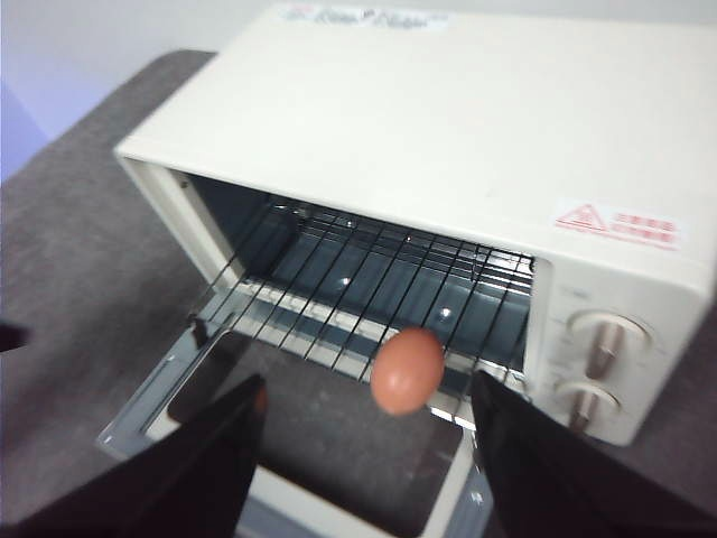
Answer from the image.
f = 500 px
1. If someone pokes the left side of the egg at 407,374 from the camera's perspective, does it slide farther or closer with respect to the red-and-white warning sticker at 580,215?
closer
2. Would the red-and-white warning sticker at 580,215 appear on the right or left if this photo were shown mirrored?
left
